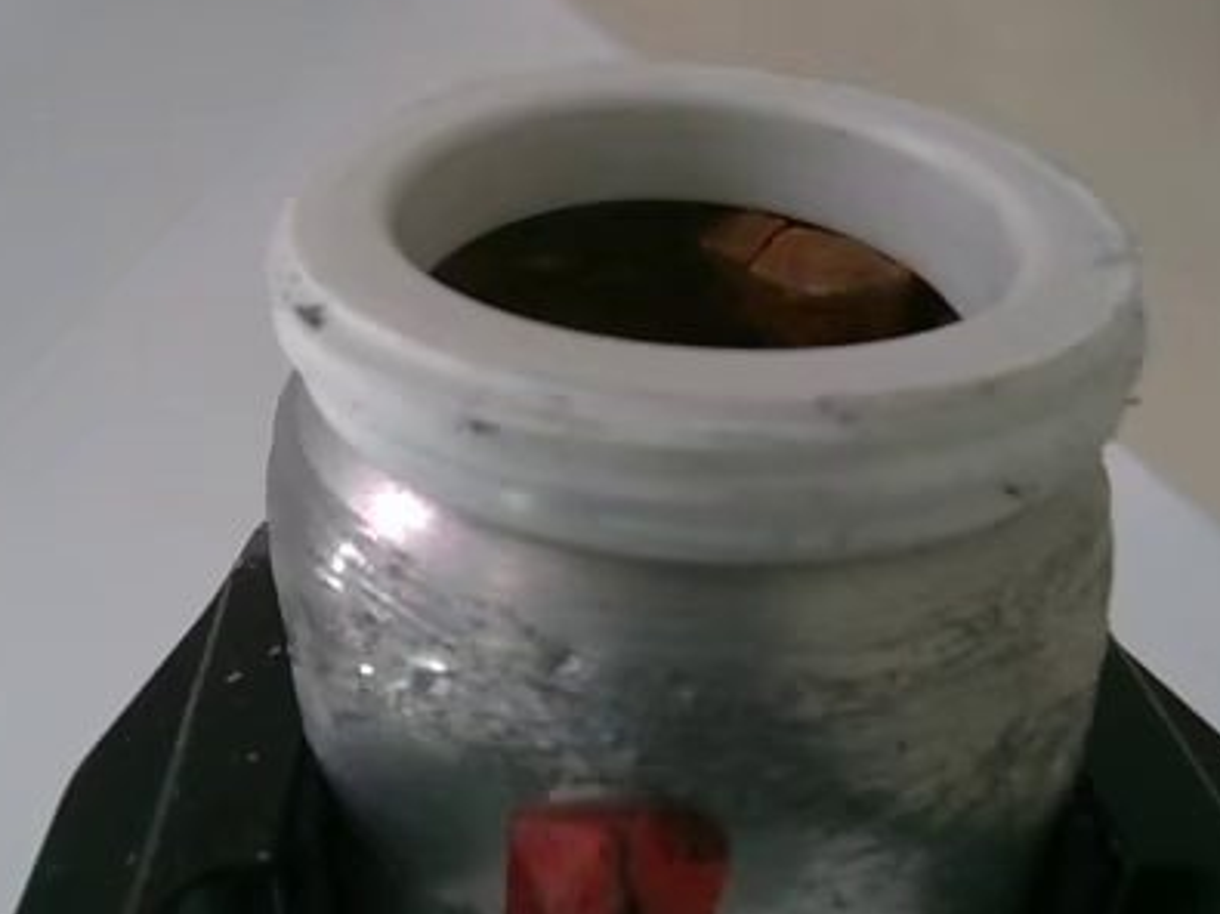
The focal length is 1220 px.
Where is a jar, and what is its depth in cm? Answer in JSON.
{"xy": [770, 591], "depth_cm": 5.4}
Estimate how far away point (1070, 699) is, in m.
0.06
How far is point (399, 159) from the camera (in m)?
0.06
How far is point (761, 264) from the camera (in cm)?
7.0
